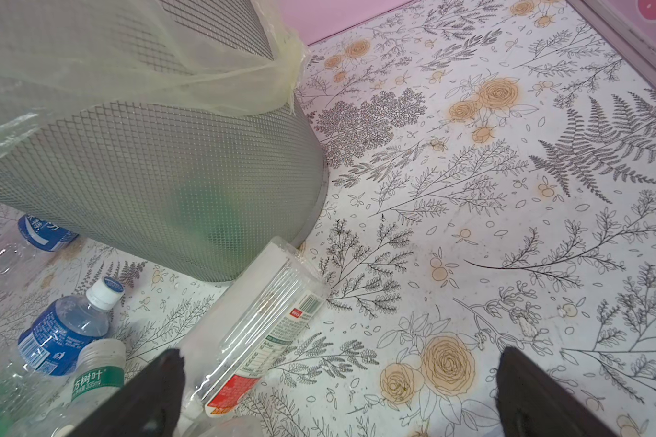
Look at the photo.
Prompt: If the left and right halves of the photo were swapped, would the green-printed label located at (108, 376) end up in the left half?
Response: no

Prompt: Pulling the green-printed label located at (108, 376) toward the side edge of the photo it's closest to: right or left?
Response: left

